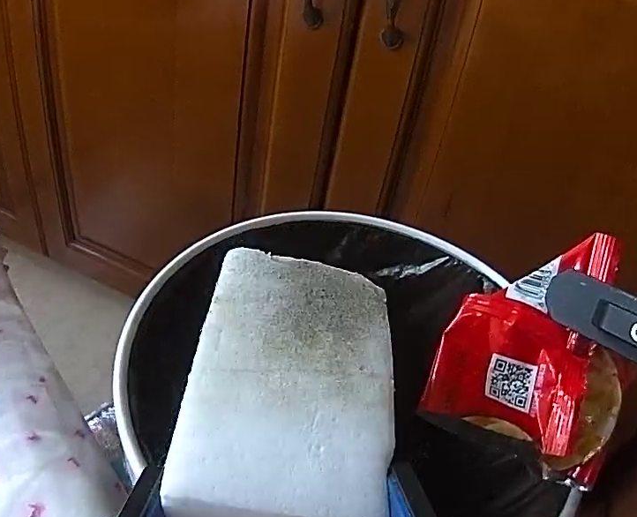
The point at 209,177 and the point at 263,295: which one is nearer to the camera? point at 263,295
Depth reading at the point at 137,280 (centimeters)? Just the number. 77.7
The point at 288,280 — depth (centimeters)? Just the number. 15.1
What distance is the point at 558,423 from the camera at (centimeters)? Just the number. 15.9
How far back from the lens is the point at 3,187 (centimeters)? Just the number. 78.4
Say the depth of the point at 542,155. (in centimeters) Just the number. 44.3
